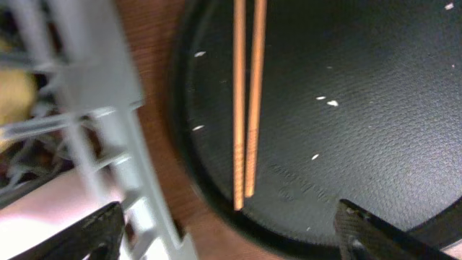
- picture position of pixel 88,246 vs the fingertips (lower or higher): lower
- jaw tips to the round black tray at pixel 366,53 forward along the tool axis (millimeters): 163
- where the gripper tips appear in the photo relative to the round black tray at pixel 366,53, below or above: below
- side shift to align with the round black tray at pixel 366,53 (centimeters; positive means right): 13
